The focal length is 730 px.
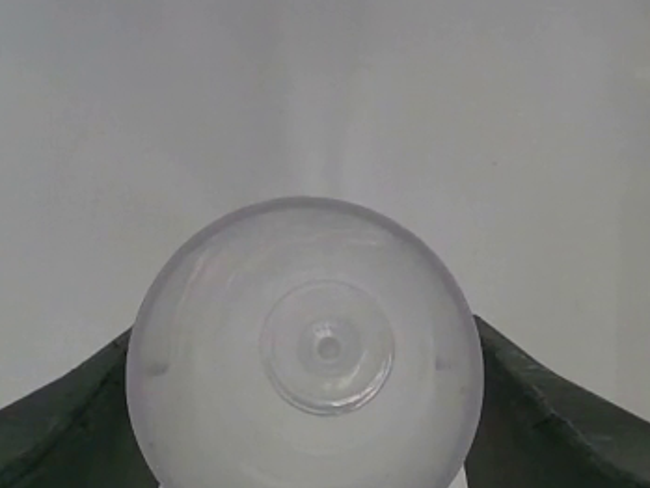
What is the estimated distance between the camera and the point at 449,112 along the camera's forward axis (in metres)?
0.328

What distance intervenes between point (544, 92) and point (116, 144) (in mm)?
196

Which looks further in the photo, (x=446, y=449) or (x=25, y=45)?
(x=25, y=45)

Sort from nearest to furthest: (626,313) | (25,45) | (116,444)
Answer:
(116,444) < (626,313) < (25,45)

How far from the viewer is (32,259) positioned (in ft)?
1.076

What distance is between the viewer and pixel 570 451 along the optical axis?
0.261 feet

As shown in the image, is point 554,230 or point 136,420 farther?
point 554,230

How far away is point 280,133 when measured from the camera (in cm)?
33.0

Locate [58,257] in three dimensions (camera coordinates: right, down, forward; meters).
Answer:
(-0.121, 0.006, 0.328)

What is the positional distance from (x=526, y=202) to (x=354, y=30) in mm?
110

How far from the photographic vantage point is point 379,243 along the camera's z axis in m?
0.114

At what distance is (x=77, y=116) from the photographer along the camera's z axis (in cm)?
33.5

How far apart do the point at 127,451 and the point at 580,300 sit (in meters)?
0.249

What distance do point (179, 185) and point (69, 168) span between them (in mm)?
52

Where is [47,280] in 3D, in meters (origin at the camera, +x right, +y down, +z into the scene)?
(-0.126, 0.016, 0.327)

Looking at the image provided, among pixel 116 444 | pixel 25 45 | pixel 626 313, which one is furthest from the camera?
pixel 25 45

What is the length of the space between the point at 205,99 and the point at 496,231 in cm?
14.4

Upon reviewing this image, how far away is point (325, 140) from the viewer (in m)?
0.328

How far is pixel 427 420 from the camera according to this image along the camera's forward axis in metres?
0.110

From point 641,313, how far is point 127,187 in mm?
235

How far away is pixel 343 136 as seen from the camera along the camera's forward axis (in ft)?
1.077

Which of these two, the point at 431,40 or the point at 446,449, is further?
the point at 431,40

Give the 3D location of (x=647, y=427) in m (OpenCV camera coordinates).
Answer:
(0.039, 0.022, 0.088)
